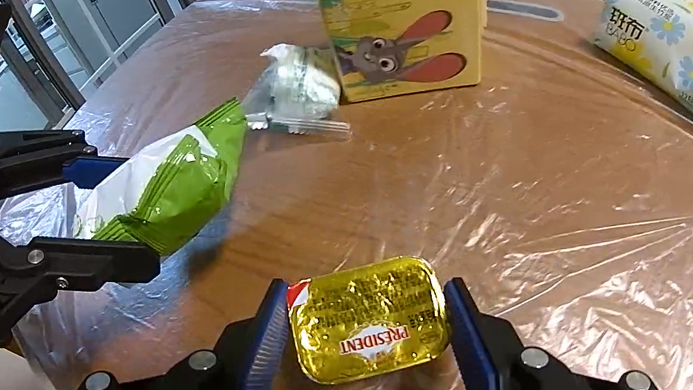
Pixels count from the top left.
The gold butter wrapper lies at roughly 11.0 centimetres from the camera.
Measured end to end, the gold butter wrapper is approximately 4.9 centimetres.
Taking depth into account, the gold butter wrapper near (370, 319) and the yellow box near (405, 21) are 14.7 centimetres apart.
Looking through the camera, the worktop is about 15.3 centimetres away.
